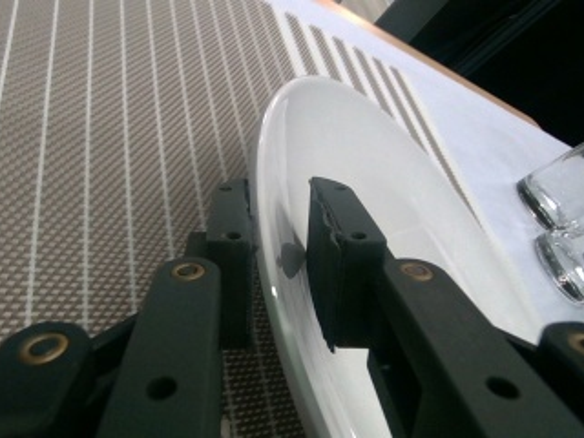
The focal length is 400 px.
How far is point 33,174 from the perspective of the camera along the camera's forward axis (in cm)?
10.6

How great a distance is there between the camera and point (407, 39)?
183.3 centimetres

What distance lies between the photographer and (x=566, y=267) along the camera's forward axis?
29.8 centimetres

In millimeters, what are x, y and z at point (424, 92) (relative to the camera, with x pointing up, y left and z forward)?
(112, -116, 362)

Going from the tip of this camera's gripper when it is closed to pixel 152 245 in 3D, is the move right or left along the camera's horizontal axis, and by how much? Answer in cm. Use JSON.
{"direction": "left", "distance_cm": 3.7}

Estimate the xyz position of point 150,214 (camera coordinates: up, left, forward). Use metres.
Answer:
(0.001, 0.046, 0.124)

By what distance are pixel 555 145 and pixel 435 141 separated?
0.374 m

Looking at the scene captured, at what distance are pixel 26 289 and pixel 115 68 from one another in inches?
3.71

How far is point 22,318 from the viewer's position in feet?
0.287

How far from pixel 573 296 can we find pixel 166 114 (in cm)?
30.7

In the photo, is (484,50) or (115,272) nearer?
(115,272)

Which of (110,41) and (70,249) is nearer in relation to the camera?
(70,249)

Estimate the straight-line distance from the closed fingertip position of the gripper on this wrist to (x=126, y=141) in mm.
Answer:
61

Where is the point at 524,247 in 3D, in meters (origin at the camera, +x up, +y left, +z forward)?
(-0.021, -0.170, 0.308)

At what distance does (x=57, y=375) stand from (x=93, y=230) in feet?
0.219

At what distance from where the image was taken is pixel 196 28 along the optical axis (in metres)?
0.195

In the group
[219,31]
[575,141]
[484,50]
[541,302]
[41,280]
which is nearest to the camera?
[41,280]

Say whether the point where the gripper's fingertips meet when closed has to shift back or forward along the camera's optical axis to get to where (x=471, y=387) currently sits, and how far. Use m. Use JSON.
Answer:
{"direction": "back", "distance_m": 0.057}

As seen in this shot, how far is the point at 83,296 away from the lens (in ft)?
0.322

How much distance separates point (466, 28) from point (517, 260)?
168.4cm

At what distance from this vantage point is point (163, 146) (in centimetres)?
14.2

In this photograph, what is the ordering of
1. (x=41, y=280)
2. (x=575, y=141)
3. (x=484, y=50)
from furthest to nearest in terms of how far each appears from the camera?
1. (x=484, y=50)
2. (x=575, y=141)
3. (x=41, y=280)

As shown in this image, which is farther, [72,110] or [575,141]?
[575,141]

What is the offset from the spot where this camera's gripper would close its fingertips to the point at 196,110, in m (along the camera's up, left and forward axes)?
(0.041, 0.034, 0.055)

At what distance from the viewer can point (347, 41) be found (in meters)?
0.314

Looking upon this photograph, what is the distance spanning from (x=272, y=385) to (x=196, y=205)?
65 mm

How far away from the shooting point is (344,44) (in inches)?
11.98
